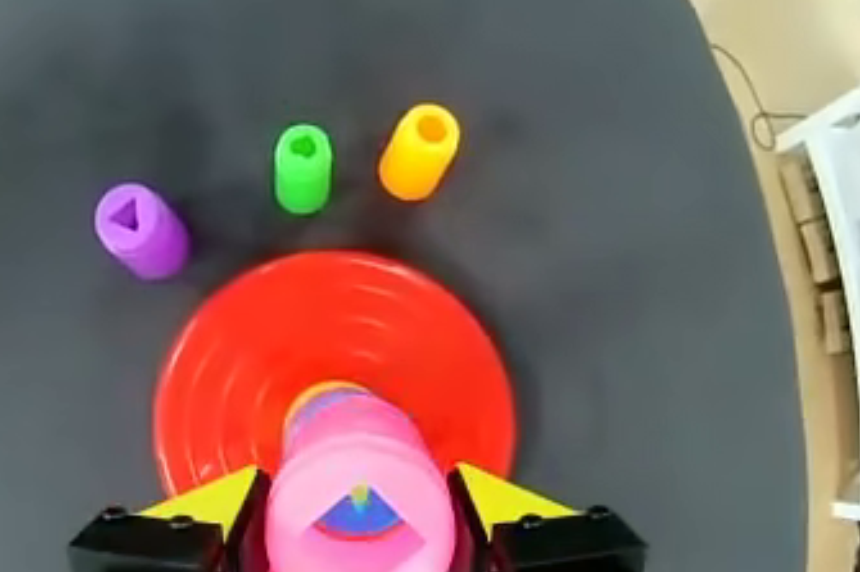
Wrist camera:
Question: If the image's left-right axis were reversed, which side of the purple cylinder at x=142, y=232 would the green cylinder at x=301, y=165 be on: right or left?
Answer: left

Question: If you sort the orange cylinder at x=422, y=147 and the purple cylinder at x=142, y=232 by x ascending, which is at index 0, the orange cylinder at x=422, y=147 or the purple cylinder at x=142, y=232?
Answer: the purple cylinder

